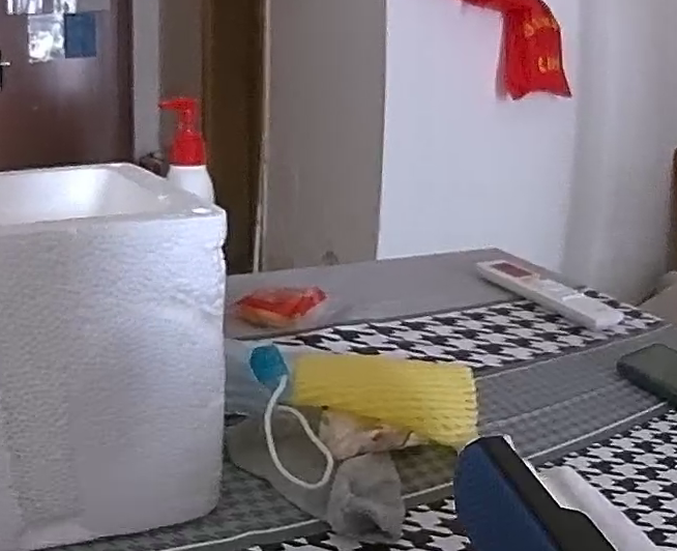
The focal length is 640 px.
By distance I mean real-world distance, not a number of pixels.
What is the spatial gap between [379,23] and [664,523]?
1.441 metres

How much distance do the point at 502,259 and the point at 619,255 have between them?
1.571 metres

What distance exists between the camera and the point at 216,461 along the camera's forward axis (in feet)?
0.998

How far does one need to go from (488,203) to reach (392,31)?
0.567 m

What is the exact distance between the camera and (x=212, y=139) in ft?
9.548

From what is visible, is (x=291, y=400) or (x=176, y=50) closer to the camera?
(x=291, y=400)

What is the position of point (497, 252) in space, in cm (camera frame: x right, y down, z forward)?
(21.9, -3.0, 85.6)

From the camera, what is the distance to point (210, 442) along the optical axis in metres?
0.297

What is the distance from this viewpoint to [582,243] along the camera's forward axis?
2.047m

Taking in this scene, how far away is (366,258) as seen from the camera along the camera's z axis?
5.645ft

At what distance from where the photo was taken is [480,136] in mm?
1721

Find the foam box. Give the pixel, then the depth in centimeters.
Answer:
(21, 342), 23.1 centimeters

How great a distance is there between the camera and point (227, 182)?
299.7 cm

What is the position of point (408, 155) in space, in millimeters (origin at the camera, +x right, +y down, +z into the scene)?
(187, -305, 1633)

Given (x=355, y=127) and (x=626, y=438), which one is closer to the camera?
(x=626, y=438)

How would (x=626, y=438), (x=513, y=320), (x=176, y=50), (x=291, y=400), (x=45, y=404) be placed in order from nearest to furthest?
(x=45, y=404) < (x=291, y=400) < (x=626, y=438) < (x=513, y=320) < (x=176, y=50)

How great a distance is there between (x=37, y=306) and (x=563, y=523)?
0.694 ft

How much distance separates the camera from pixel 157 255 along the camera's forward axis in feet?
0.834
